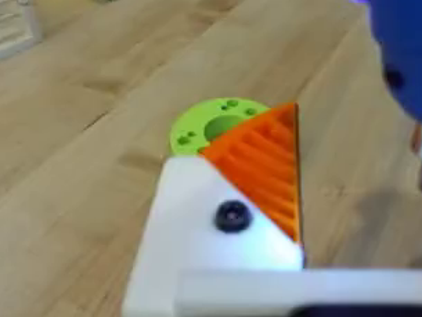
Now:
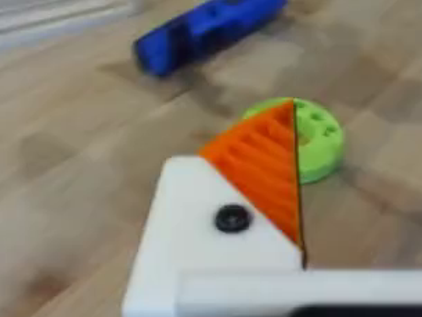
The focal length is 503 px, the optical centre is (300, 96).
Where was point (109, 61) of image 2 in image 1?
[14, 97]
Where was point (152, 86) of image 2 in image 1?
[66, 116]
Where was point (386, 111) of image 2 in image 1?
[323, 95]
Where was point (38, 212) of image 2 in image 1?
out of view
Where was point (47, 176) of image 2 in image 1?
out of view
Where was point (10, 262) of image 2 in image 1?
out of view
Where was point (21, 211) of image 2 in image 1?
out of view
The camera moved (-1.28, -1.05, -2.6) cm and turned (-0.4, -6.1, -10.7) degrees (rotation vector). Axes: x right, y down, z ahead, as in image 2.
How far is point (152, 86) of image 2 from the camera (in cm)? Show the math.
Same point in image 1: (66, 116)
Lens distortion: small
Without the rotation = (66, 116) rotated by (0.4, 6.1, 10.7) degrees = (129, 75)
Shift in x = 129 − 152 = -23 px
Pixels from centre = 129 − 300 = -171 px
Depth = (focal length × move right − pixels from centre × move ahead) / shift = (503 × (-1.28) − (-171) × (-2.6)) / (-23) = (-643.84 − 444.6) / (-23) = -1088.44 / (-23) = 47.3 cm
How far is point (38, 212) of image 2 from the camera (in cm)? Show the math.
Same point in image 1: out of view, so can't triangulate
Estimated depth ≈ 35.2 cm
